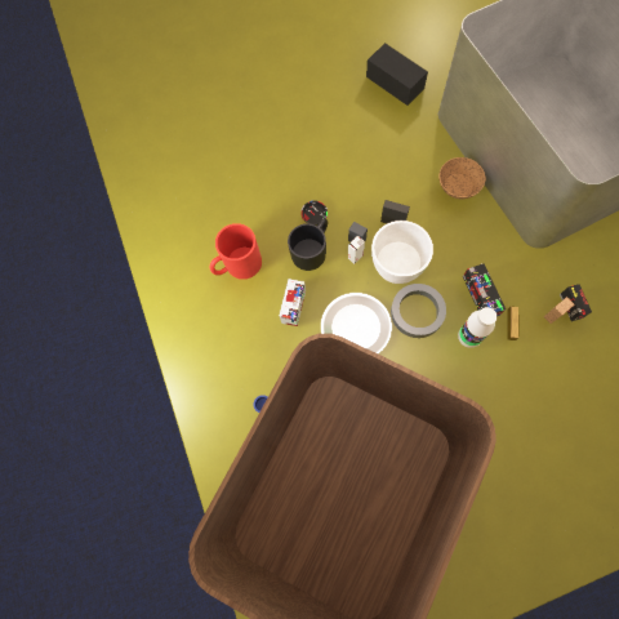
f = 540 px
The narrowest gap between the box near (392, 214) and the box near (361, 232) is 5.1 centimeters.
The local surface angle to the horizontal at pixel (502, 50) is 90 degrees.
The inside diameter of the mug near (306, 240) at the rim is 6.7 centimeters.
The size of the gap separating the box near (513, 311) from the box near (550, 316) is 5.4 centimeters.
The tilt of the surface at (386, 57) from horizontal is 0 degrees.
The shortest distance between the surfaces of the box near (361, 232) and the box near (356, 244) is 0.9 centimeters.
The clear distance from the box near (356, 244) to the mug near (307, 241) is 4.4 centimeters.
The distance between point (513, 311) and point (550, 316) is 6.9 centimeters.
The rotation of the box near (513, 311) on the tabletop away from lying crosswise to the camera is 84 degrees.
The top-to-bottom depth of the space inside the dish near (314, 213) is 1.0 centimeters.
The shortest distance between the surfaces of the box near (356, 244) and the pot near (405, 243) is 1.5 centimeters.
